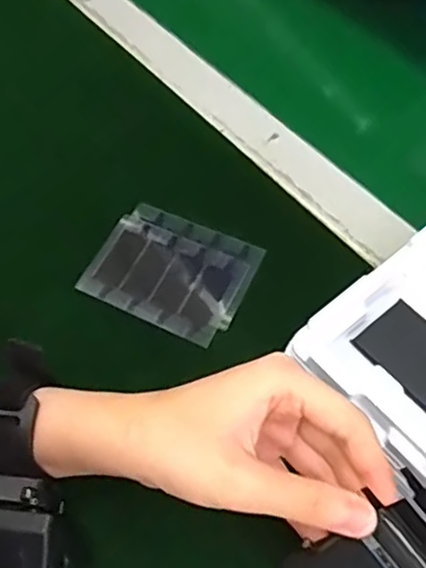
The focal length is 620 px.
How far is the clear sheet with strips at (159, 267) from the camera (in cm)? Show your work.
Opposite edges: (105, 239), (241, 303)
Real span ~ 9.6 cm
Apparent span = sqrt((241 - 105)**2 + (303 - 239)**2) = 150 px
Depth = focal length * real span / apparent span = 620 * 9.6 / 150 = 39.7 cm
